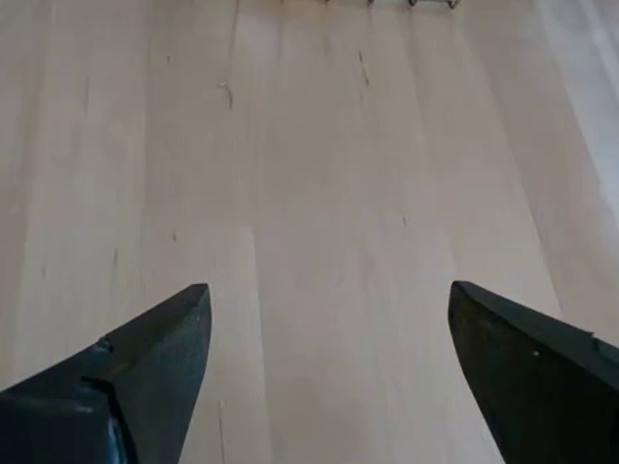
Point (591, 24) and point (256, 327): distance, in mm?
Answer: 282 millimetres
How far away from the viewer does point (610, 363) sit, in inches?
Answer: 2.6 inches
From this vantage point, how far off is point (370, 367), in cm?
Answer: 17.6 centimetres
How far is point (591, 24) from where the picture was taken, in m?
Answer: 0.279 metres
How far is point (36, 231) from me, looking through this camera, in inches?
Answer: 6.6 inches
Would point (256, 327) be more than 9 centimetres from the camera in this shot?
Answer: yep
